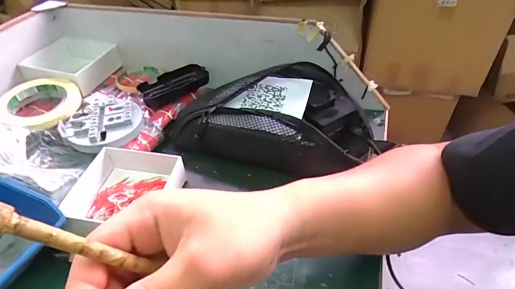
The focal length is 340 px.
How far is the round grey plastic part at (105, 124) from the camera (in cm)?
48.2
